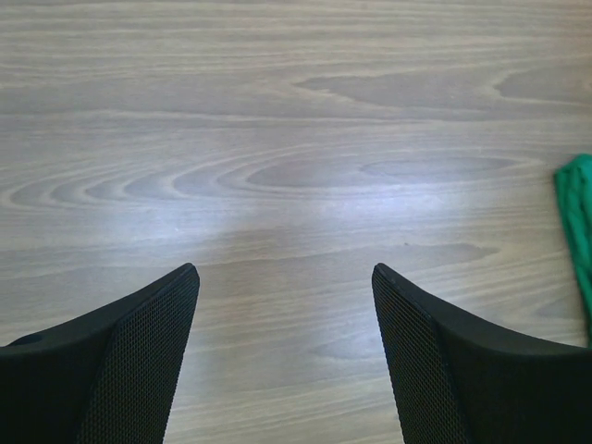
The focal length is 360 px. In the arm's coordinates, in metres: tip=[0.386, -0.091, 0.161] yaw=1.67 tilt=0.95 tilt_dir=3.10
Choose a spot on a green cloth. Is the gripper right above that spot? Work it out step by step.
Green cloth: at (572, 178)
Spot straight below the gripper: (255, 260)
Offset right in the picture ≈ 0.290 m
Offset up in the picture ≈ 0.075 m
Picture right, in the arm's axes = (cos(yaw), sin(yaw)) = (cos(1.67), sin(1.67)) = (-0.099, 0.995)
Picture up, in the arm's axes = (-sin(yaw), cos(yaw)) = (-0.995, -0.099)
Move = offset right × picture right + offset up × picture up = 0.290 × (-0.099, 0.995) + 0.075 × (-0.995, -0.099) = (-0.103, 0.281) m
New position = tip + move = (0.386, -0.091) + (-0.103, 0.281) = (0.283, 0.190) m
Distance to move = √((-0.103)² + 0.281²) = 0.299 m
Lined up (within 0.02 m)? 0.299 ≥ 0.02, so no
